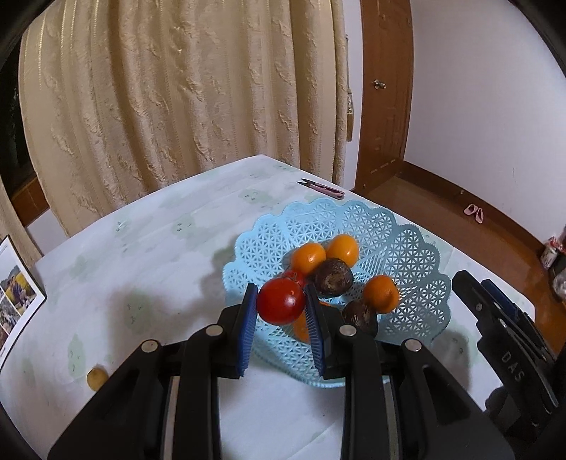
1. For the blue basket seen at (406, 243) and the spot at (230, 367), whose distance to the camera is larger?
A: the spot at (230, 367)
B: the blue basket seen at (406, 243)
B
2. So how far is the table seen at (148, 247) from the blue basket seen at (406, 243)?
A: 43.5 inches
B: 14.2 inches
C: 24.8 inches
B
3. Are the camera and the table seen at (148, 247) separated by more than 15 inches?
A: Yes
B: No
B
